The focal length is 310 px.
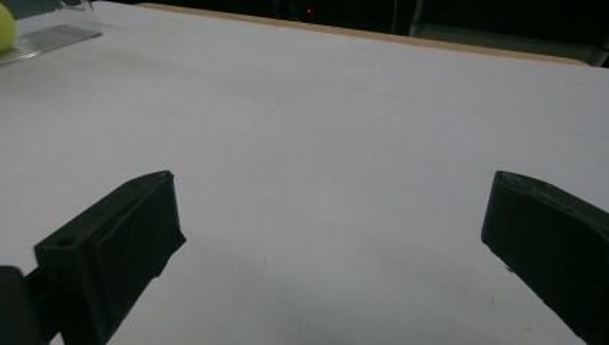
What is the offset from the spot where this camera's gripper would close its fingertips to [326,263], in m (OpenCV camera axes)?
(0.002, 0.039, 0.042)

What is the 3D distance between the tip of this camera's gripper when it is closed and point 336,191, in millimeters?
81

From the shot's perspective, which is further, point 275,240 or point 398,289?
point 275,240

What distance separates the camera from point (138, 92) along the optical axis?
293 millimetres

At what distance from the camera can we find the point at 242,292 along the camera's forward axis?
14.2 cm

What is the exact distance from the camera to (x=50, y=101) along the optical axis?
0.913 feet

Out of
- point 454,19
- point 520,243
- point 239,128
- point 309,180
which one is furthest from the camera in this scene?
point 454,19

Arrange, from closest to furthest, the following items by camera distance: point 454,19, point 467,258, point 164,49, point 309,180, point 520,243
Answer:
point 520,243 → point 467,258 → point 309,180 → point 164,49 → point 454,19

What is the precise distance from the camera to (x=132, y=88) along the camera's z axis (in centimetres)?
29.9

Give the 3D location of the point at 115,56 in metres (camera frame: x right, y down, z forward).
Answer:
(-0.219, -0.134, 0.361)

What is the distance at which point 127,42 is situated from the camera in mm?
398

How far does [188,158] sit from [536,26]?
1655 mm

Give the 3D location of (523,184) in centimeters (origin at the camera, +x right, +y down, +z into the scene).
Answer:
(5.6, 0.3, 8.0)

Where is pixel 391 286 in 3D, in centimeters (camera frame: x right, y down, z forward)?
(4.1, 5.3, 14.5)

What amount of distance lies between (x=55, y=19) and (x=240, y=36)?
0.708ft

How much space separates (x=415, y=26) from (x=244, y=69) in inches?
57.19

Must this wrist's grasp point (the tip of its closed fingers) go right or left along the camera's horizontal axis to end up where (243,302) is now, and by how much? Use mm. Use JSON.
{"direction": "left", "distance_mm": 36}

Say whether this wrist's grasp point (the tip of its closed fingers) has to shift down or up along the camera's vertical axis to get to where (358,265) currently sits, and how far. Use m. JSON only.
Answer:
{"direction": "down", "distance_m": 0.039}

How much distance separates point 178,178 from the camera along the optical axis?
200 mm

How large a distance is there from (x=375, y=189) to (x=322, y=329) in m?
0.093

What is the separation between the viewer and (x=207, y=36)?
41.7cm

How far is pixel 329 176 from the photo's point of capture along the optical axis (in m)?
0.204

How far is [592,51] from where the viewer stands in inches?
49.96

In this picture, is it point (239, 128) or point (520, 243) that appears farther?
point (239, 128)

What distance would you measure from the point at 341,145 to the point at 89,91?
0.806 feet

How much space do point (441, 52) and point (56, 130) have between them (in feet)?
1.318

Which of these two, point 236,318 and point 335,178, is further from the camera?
point 335,178
